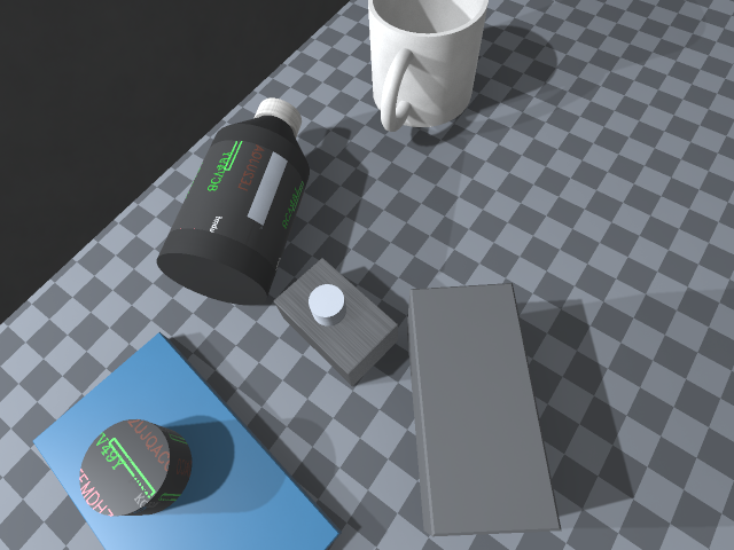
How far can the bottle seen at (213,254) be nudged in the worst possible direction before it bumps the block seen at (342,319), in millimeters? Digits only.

6

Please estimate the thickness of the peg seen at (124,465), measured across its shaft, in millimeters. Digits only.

42

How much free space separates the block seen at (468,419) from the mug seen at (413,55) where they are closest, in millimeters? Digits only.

129

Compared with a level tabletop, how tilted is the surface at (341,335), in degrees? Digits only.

0

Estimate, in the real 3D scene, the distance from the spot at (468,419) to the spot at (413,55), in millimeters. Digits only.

223

